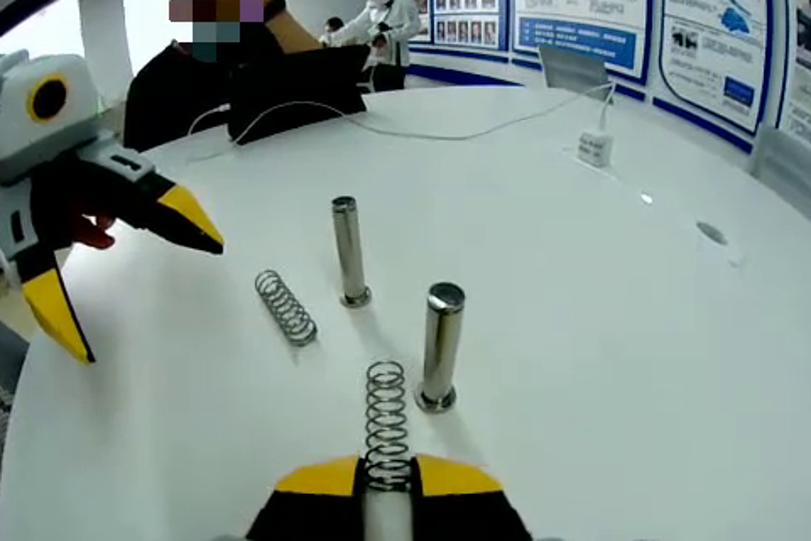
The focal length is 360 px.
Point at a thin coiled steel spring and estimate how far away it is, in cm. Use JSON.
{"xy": [386, 416], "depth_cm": 13.8}
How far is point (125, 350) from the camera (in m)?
0.166
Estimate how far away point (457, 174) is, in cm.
31.9
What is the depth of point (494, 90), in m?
0.747
